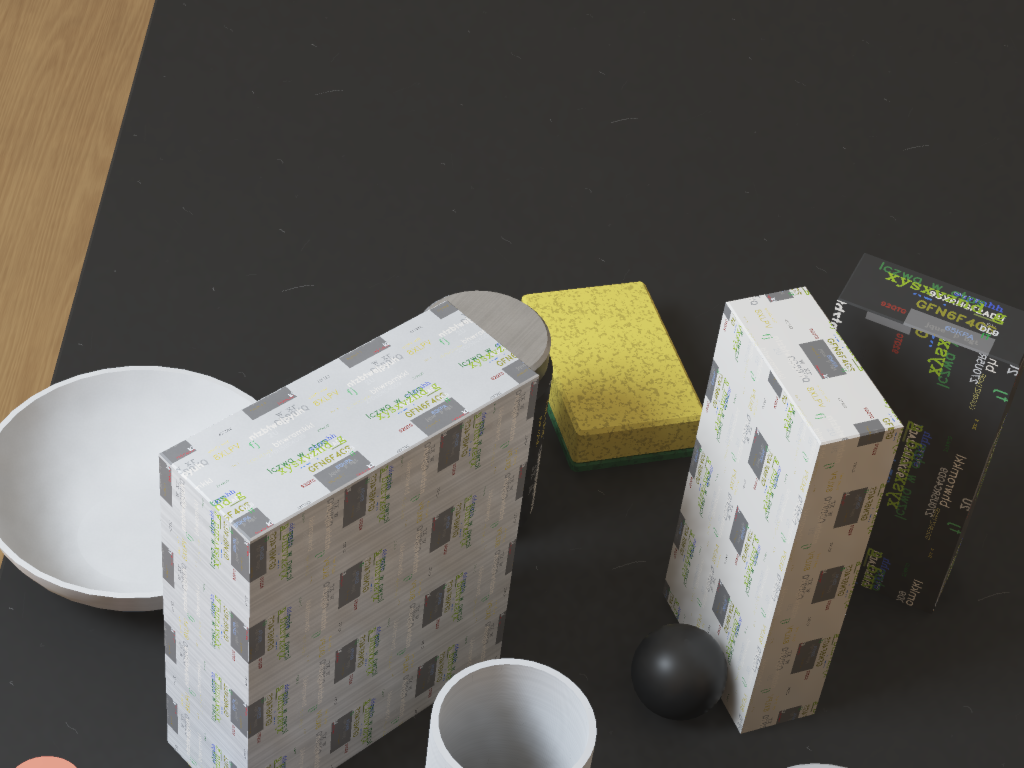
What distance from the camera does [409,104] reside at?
1339 millimetres

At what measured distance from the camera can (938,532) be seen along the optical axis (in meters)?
1.03

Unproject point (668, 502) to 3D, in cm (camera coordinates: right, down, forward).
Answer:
(8.2, 6.2, 111.1)

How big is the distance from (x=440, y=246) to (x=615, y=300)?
4.87 inches

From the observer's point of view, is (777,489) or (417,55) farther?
(417,55)

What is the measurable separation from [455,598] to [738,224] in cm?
41.2

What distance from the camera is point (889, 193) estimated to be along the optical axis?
1.32 m

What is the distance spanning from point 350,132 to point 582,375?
0.896ft

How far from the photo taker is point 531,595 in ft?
3.47

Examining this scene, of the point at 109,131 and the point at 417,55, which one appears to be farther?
the point at 109,131

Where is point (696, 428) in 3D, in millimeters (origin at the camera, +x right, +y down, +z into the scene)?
(97, 23, 1121)

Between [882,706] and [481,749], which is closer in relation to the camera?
[481,749]

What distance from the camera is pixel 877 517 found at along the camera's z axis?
3.435 ft

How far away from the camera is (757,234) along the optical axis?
50.31 inches

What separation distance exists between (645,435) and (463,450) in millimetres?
245

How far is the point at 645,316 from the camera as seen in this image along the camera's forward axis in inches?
46.04

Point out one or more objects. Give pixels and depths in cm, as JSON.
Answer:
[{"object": "bowl", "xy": [99, 478], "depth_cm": 107.8}]

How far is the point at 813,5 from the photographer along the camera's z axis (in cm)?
146.3
